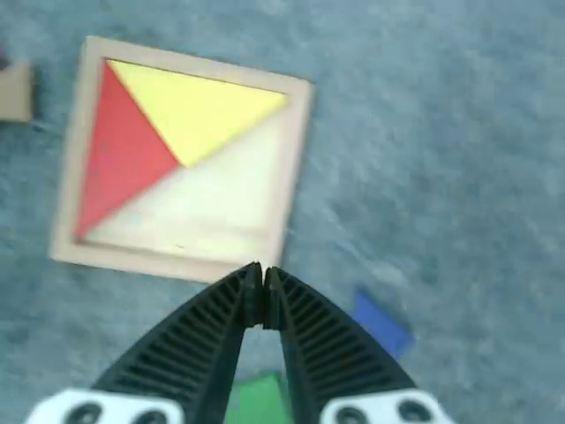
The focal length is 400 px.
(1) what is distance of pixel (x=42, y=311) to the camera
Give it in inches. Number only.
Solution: 9
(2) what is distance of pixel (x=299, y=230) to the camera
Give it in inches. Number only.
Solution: 9
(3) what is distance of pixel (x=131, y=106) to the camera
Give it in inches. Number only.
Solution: 9
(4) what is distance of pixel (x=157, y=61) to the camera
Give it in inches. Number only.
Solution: 9
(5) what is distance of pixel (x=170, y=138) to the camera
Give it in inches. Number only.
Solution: 9
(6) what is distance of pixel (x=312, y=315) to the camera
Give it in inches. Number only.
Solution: 4
